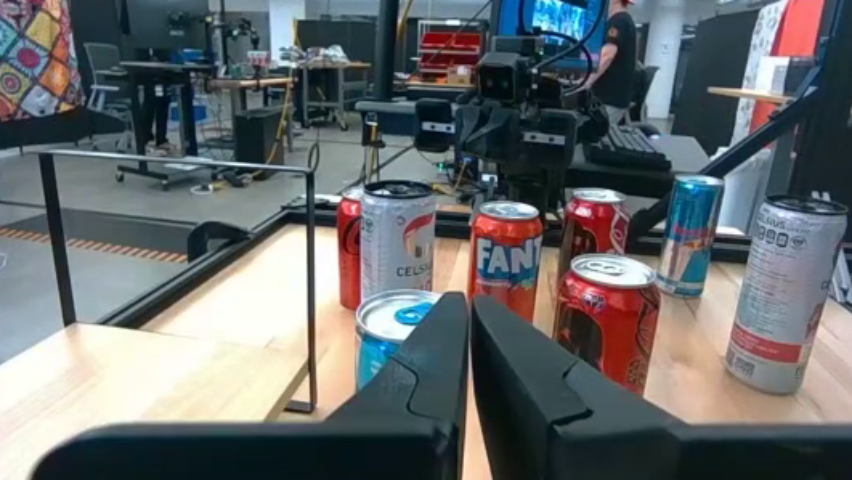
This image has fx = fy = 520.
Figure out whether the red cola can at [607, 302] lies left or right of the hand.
right
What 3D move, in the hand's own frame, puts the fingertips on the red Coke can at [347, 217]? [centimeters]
left: 8.3 cm / down: 10.9 cm / forward: 37.6 cm
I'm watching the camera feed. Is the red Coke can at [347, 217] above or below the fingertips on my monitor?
above
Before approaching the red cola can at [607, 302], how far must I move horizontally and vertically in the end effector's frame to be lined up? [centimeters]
right: 10.4 cm / down: 10.0 cm
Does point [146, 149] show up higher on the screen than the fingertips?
yes
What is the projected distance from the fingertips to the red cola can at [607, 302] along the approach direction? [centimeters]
approximately 18.9 cm
